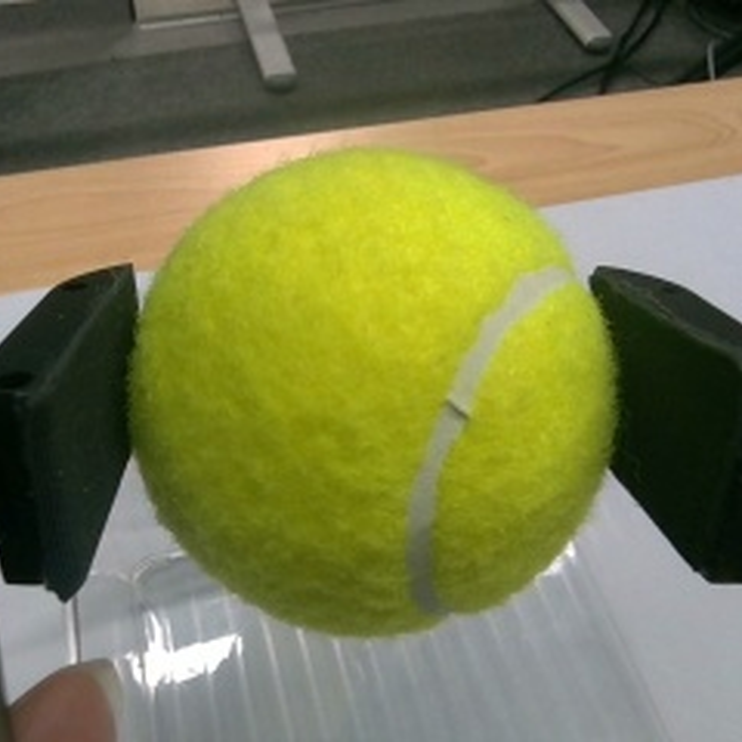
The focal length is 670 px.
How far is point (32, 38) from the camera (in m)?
1.47
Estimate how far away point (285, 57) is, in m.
1.44
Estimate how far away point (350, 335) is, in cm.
7.7
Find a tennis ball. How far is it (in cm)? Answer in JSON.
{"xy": [375, 363], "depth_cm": 7.7}
